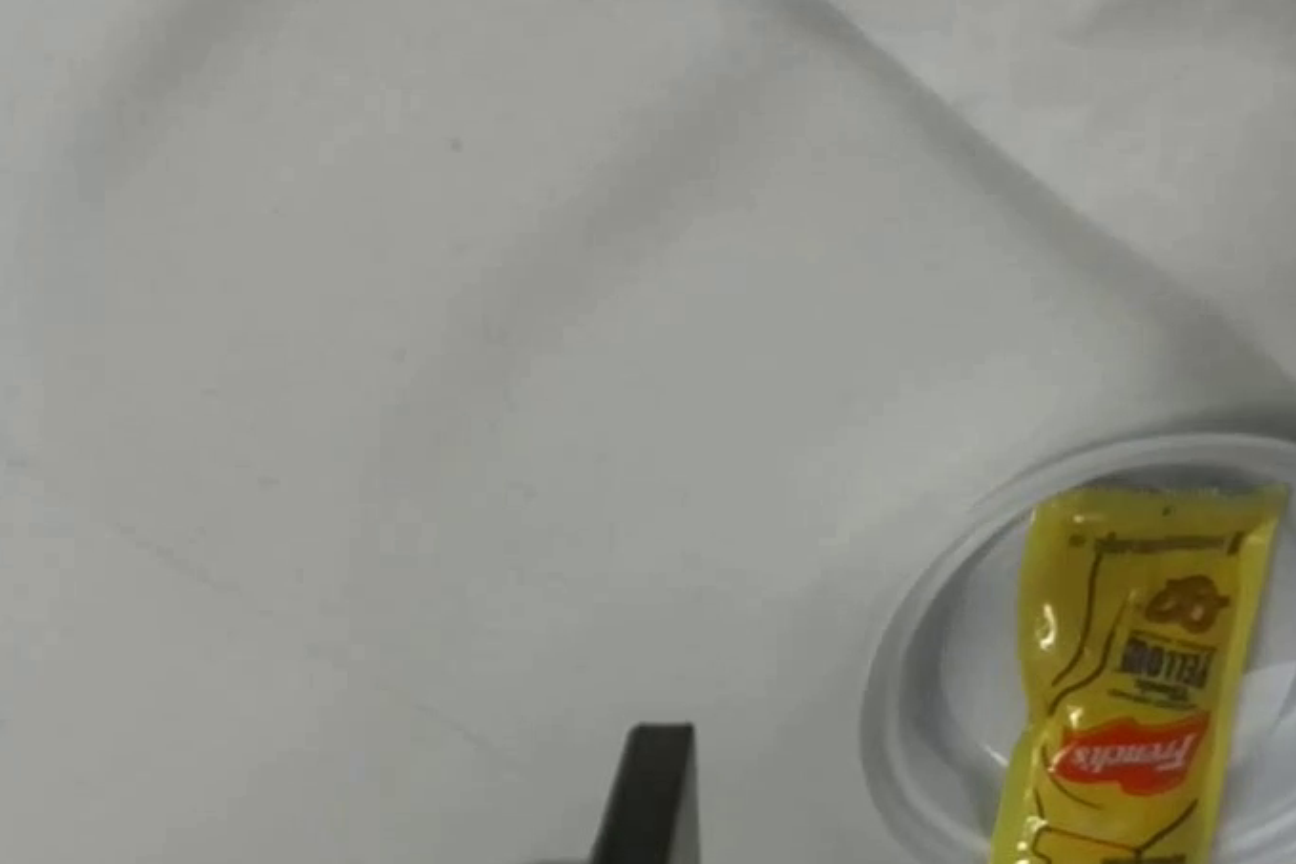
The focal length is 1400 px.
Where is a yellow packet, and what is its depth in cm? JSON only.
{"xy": [1142, 567], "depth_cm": 21.0}
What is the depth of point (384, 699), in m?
0.219
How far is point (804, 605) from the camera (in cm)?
21.6
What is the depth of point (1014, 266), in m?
0.185
